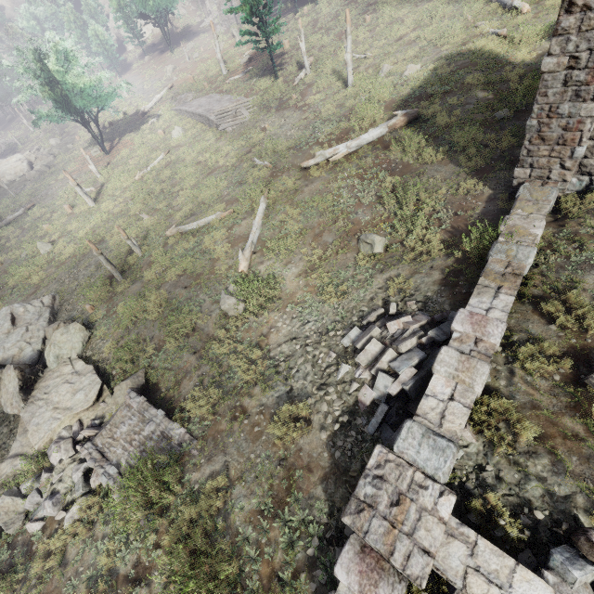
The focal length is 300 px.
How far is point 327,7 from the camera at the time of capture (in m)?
30.2

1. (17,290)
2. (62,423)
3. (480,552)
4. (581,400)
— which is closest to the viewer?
(480,552)

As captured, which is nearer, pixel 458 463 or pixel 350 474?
pixel 458 463

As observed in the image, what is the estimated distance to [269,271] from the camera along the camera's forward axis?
11.3 metres

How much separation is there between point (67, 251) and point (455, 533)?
24587 millimetres

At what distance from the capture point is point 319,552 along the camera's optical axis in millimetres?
5328

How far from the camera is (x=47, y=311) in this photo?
14945 mm

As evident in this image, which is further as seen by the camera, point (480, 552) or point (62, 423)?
point (62, 423)

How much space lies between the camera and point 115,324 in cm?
1273

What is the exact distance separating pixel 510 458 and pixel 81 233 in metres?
25.9

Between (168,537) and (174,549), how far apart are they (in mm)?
284

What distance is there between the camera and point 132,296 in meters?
13.5

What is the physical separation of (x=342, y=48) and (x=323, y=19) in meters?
10.5

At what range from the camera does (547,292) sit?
6676 millimetres

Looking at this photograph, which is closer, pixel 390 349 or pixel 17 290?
pixel 390 349

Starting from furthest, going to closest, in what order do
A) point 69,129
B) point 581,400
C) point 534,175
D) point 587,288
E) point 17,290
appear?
point 69,129, point 17,290, point 534,175, point 587,288, point 581,400

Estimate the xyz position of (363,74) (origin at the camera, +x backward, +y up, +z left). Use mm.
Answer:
(-18156, 13589, -4057)

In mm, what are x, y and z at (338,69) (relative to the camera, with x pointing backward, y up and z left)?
(-22016, 16890, -3062)

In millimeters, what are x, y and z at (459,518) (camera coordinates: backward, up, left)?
(-4809, -3584, -2637)

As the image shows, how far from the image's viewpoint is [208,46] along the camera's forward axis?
4316cm

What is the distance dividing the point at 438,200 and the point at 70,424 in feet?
48.3

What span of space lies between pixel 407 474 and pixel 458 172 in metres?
10.4

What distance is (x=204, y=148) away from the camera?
23.1 meters
